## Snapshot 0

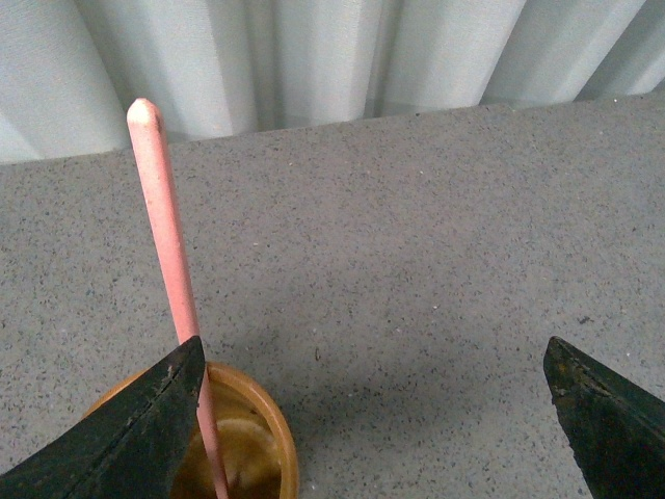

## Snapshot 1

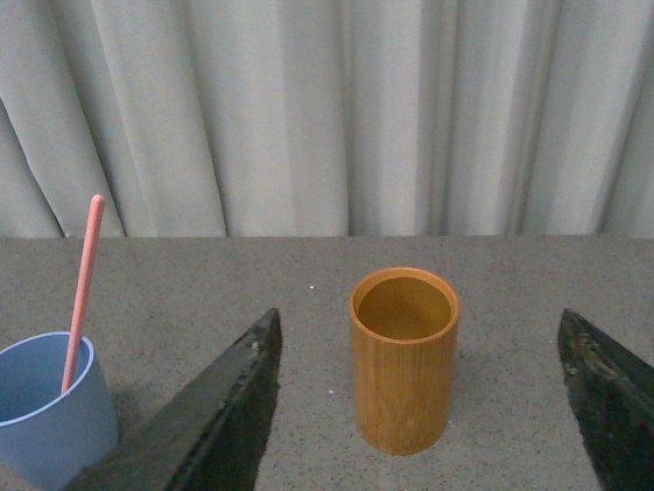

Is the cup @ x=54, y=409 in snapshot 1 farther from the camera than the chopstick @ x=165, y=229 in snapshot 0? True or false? true
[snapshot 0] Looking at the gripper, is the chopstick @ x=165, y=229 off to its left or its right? left
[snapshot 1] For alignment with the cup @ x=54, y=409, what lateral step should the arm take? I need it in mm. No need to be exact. left: 211 mm
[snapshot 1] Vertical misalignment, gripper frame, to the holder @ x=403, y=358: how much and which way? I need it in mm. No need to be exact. down: 167 mm
